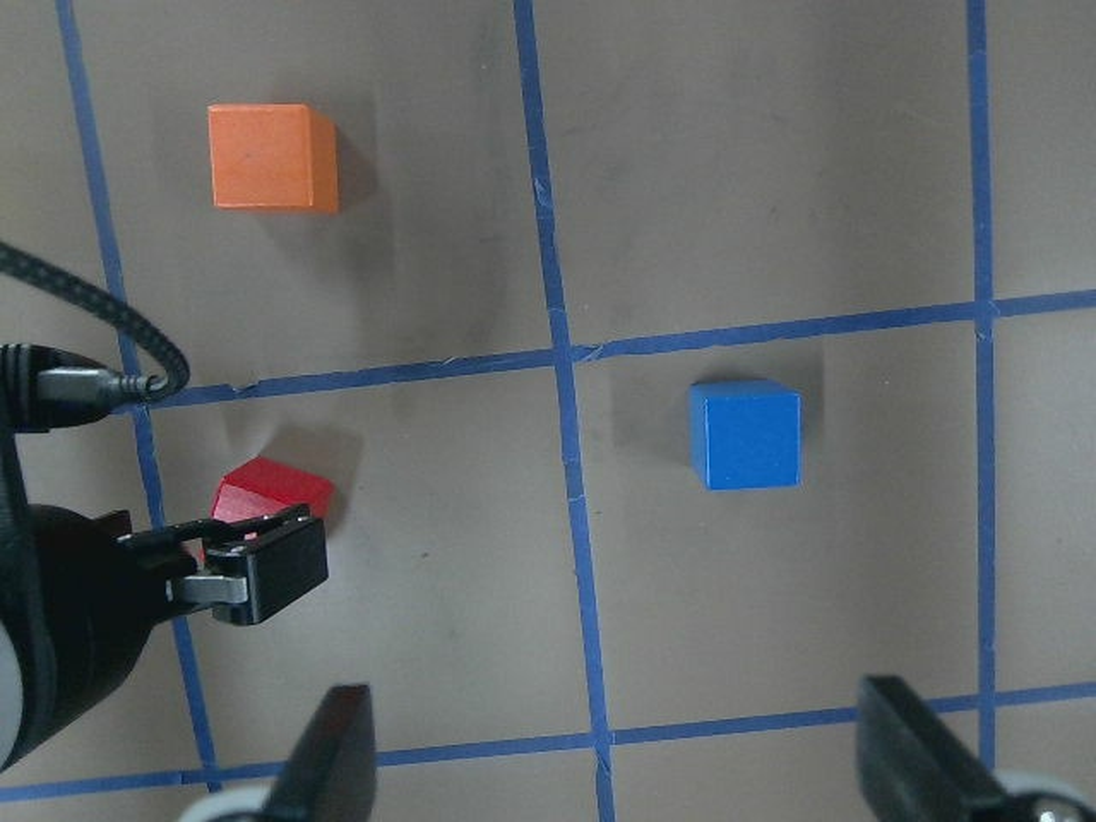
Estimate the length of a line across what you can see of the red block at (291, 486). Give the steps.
Real size ≈ 6.3 cm
Endpoints: (218, 491), (331, 484)
Size in pixels = sqrt((331 - 218)^2 + (491 - 484)^2) = 113 px
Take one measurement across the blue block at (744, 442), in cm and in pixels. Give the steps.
Real size ≈ 6.0 cm
Endpoints: (744, 381), (744, 488)
Size in pixels = 488 - 381 = 107 px
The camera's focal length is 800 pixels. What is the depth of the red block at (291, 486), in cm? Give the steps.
Depth = focal length * real size / size in pixels = 800 * 6.3 / 113 = 44.6 cm
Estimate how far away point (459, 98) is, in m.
0.43
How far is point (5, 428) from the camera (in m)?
0.24
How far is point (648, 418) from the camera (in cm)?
45.8
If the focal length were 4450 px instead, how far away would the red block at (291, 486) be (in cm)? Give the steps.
Depth = focal length * real size / size in pixels = 4450 * 6.3 / 113 = 248.1 cm
